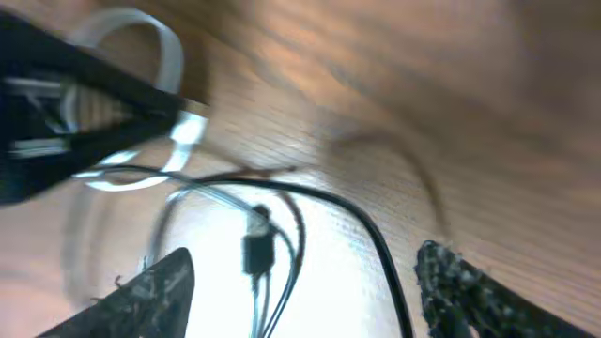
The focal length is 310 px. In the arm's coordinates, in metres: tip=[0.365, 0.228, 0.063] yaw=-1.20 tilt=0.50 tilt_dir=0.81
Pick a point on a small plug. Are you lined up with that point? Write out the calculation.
Small plug: pixel (257, 249)
Where the gripper would land: (328, 234)
Error right in the image ≈ -0.041 m
Error up in the image ≈ -0.011 m
Image right, in the arm's axes = (cos(yaw), sin(yaw)) = (cos(-1.20), sin(-1.20)) = (0.362, -0.932)
Image up, in the arm's axes = (-sin(yaw), cos(yaw)) = (0.932, 0.362)
Move = error right × image right + error up × image up = -0.041 × (0.362, -0.932) + (-0.011) × (0.932, 0.362) = (-0.025, 0.034) m
New position = tip + move = (0.365, 0.228) + (-0.025, 0.034) = (0.340, 0.262) m
Distance to move = √((-0.025)² + 0.034²) = 0.042 m
Lined up (within 0.02 m)? 0.042 ≥ 0.02, so no
